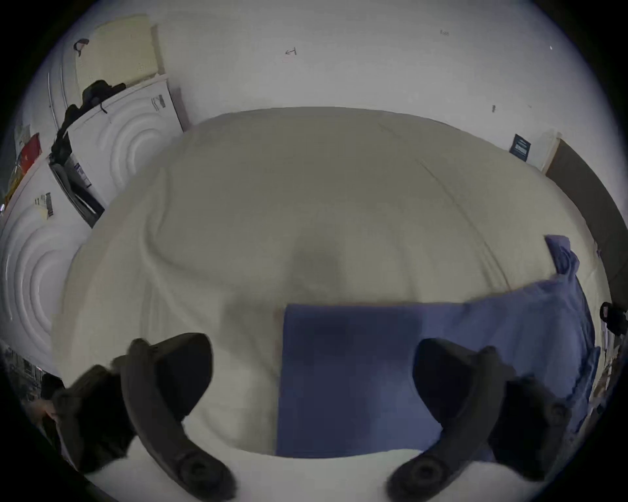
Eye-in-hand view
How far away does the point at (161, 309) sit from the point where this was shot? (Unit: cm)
14.6 cm
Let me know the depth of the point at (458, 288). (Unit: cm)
14.5 cm
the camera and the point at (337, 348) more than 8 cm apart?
Yes
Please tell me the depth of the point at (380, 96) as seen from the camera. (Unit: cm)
57.8 cm
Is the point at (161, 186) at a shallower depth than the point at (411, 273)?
No
